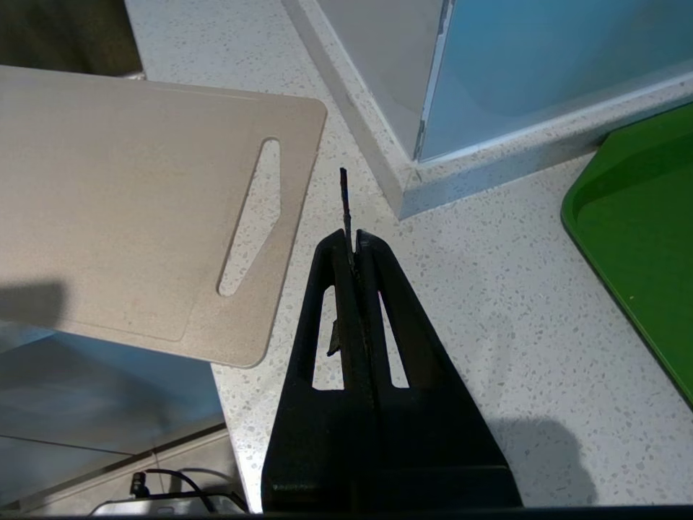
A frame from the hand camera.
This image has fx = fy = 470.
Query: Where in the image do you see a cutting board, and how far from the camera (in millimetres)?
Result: <83, 195>, 368 mm
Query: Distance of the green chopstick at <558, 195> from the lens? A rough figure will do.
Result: I can't see the green chopstick here.
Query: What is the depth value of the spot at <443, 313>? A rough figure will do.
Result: 342 mm
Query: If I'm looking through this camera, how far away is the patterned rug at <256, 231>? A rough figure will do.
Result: I don't see a patterned rug.
